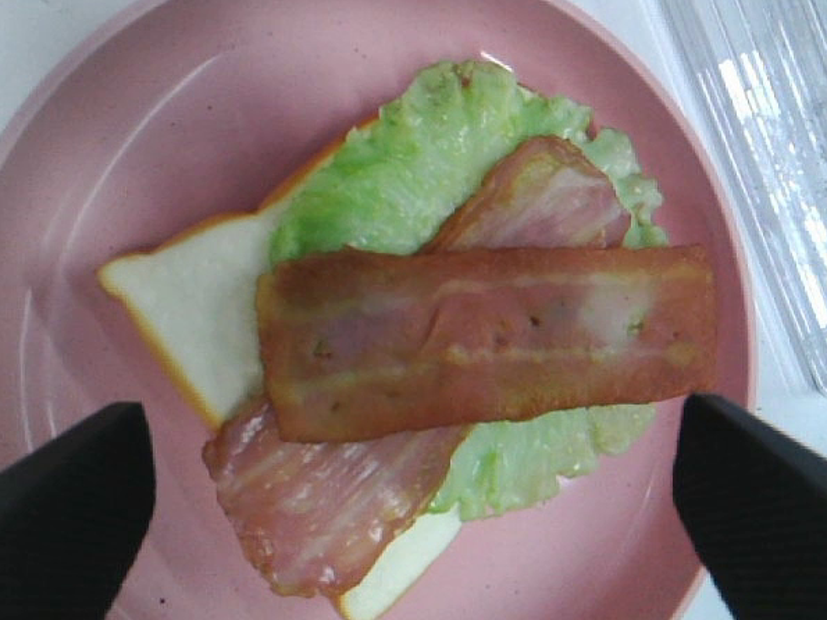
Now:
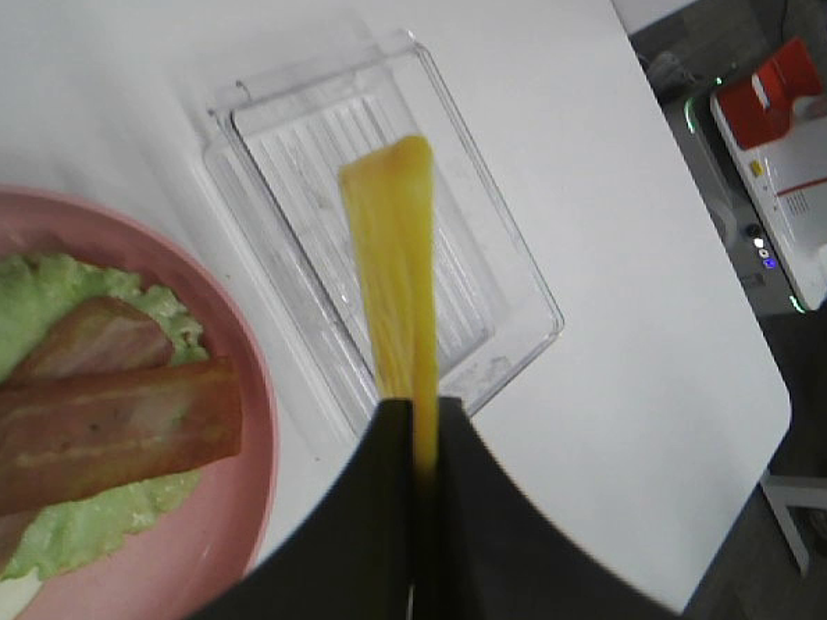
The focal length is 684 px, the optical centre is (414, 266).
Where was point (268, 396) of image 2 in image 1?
[747, 311]
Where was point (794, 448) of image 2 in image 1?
out of view
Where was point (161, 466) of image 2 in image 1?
[615, 390]
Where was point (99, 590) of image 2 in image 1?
[506, 538]
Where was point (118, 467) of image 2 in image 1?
[564, 383]
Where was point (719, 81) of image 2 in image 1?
out of view
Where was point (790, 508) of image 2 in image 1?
out of view
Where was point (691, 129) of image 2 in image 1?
out of view
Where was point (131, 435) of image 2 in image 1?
[580, 340]
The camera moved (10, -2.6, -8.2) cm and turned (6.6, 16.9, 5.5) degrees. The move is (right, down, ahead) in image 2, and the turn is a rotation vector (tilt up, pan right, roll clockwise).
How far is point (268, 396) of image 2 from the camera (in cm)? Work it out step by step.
Match in image 1: (747, 311)
Lens distortion: small
Corrected for the turn = (747, 311) rotated by (-6.6, -16.9, -5.5) degrees = (532, 363)
Shift in x = 532 - 268 = 264 px
Pixels from centre = 532 - 414 = 118 px
Depth = (focal length · move right - pixels from centre · move ahead) / shift = (684 · 10 - 118 · (-8.2)) / 264 = (6840 - (-967.6)) / 264 = 7807.6 / 264 = 29.6 cm
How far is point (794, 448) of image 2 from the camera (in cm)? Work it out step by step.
Match in image 1: out of view, so can't triangulate
Depth by eye ≈ 202.5 cm
